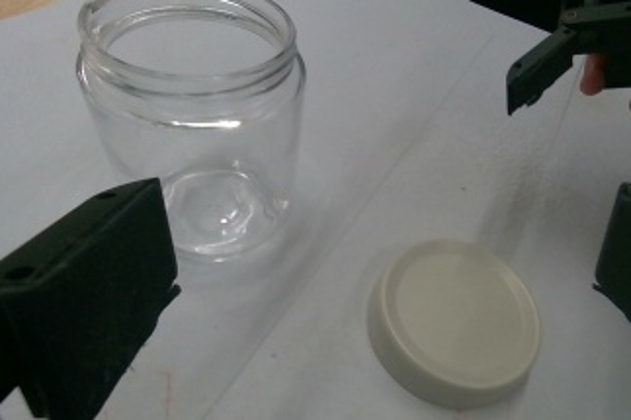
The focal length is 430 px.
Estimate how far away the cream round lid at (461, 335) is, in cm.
19.2
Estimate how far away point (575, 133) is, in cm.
35.1
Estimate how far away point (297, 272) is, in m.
0.221
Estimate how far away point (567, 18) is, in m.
0.195
